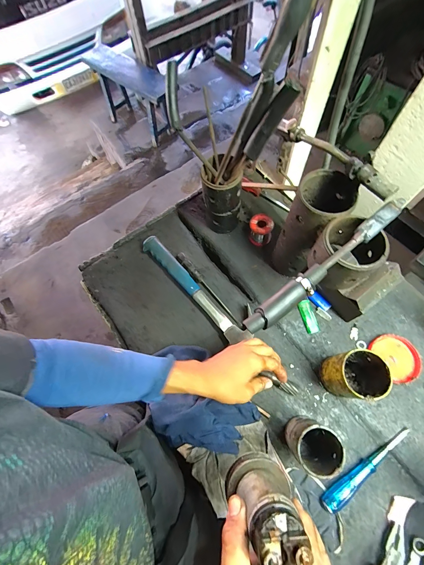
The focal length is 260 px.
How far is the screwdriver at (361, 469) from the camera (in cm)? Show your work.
Opposite edges: (324, 509), (405, 428)
Real span across the line of sight ≈ 19.5 cm
Apparent span = √((405 − 324)² + (509 − 428)²) = 115 px
Distance from the camera = focal length × real span / apparent span = 260 × 19.5 / 115 = 44.1 cm
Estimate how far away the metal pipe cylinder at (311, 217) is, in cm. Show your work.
Opposite edges: (271, 260), (356, 181)
Real span across the line of sight ≈ 22.2 cm
Apparent span = √((356 − 271)² + (260 − 181)²) = 116 px
Distance from the camera = focal length × real span / apparent span = 260 × 22.2 / 116 = 49.8 cm
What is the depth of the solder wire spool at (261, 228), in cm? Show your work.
Opposite edges: (260, 213), (260, 247)
Real span across the line of sight ≈ 7.9 cm
Apparent span = 247 − 213 = 34 px
Distance from the camera = focal length × real span / apparent span = 260 × 7.9 / 34 = 60.4 cm
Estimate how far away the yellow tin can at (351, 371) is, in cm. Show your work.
Opposite edges: (318, 375), (391, 375)
Real span across the line of sight ≈ 12.7 cm
Apparent span = 391 − 318 = 73 px
Distance from the camera = focal length × real span / apparent span = 260 × 12.7 / 73 = 45.2 cm
